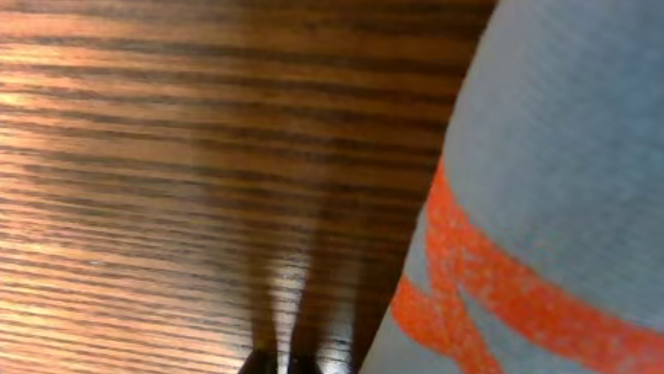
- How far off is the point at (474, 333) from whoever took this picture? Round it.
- 0.09 meters.
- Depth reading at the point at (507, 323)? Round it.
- 0.09 meters.
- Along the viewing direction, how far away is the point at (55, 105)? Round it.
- 0.07 meters.
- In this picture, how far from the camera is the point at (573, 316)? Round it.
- 0.09 meters.
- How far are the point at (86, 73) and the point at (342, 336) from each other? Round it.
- 0.06 meters.
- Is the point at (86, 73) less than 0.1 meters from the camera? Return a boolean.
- True
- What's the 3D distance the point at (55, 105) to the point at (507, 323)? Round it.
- 0.09 meters.
